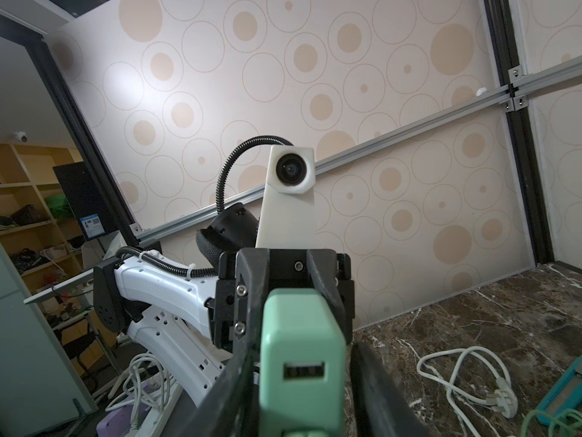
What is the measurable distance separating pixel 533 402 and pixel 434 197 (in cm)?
42.3

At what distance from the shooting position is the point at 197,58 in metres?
0.610

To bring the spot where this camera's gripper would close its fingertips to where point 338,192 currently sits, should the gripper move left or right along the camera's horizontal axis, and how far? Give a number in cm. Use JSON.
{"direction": "right", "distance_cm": 12.6}

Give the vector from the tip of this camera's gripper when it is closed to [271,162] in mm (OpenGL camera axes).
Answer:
(-17, 87, -82)

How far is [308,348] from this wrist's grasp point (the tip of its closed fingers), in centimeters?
2.7

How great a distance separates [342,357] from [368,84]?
0.652m

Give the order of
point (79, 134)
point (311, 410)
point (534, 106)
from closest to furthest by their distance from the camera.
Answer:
point (311, 410)
point (534, 106)
point (79, 134)

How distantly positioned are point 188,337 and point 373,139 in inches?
21.88

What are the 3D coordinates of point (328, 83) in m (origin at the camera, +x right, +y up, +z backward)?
(0.094, 0.313, -0.600)

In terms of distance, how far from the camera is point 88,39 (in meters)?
0.616

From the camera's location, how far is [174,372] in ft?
1.293

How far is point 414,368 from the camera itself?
0.486 meters

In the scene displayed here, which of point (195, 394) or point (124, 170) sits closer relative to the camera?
point (195, 394)

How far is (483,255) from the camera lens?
65.6 cm

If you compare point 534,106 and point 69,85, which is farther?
point 69,85

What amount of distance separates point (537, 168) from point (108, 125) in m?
1.087

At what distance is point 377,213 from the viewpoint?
2.143 feet

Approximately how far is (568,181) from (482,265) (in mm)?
262

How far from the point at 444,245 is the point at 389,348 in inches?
12.03

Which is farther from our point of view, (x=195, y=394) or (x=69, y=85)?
(x=69, y=85)

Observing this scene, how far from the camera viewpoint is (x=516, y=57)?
53.4 cm

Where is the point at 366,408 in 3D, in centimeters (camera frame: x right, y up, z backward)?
(2.3, -5.2, -7.2)

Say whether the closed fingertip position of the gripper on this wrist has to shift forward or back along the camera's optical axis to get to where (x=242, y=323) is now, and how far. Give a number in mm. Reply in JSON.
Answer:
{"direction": "forward", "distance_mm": 59}

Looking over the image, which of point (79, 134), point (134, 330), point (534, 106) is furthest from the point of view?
point (79, 134)

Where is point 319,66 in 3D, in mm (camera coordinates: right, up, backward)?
(73, 349, -594)

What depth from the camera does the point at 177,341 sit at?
40.2 cm

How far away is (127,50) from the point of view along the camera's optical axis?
2.020 ft
